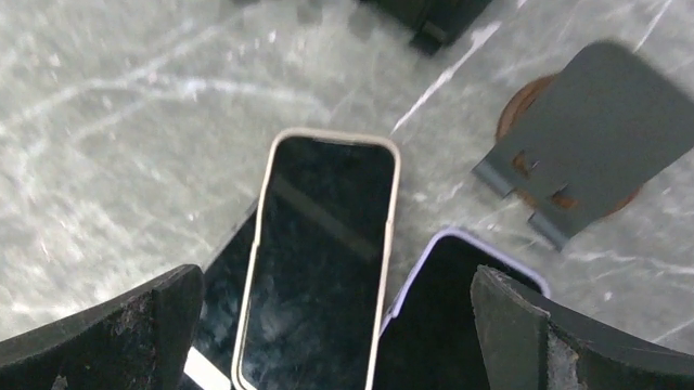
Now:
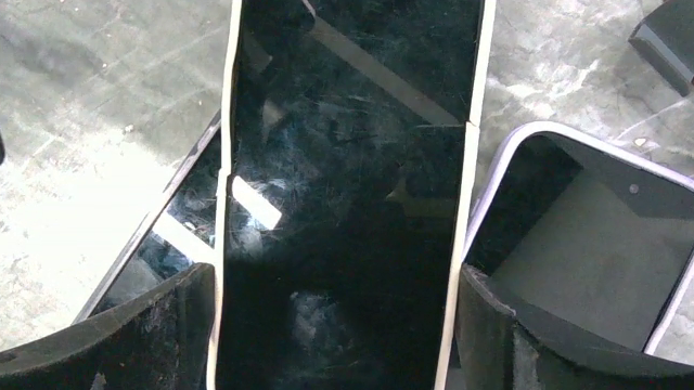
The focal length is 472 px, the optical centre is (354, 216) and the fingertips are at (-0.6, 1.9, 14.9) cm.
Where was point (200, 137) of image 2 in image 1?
[237, 220]
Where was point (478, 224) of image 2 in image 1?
[406, 291]
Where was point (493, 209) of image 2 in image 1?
[417, 279]
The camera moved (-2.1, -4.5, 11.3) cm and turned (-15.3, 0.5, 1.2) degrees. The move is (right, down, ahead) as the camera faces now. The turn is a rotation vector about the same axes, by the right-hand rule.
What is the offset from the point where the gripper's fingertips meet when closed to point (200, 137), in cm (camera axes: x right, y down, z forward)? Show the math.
Match in image 1: (237, 220)
Lens distortion: small
With the camera's turn undone = (237, 220) rotated by (15.3, -0.5, -1.2) degrees = (227, 94)
Parallax in y = 94 - 137 = -43 px
Pixels from centre = 94 - 216 = -122 px
Depth = (focal length · move down - pixels from centre · move ahead) / parallax = (472 · (-4.5) - (-122) · 11.3) / (-43) = (-2124 - (-1378.6)) / (-43) = -745.4 / (-43) = 17.3 cm
Right of the camera = (x - centre x) · depth / focal length = (200 - 354) · 17.3 / 472 = -5.6 cm
Down from the camera = (y - centre y) · depth / focal length = (137 - 216) · 17.3 / 472 = -2.9 cm
Offset = (right, down, depth) - fingertips = (-5.6, -2.9, 17.3) - (-0.6, 1.9, 14.9) = (-5.0, -4.8, 2.4) cm
If I closed now, would that point be between the fingertips? no
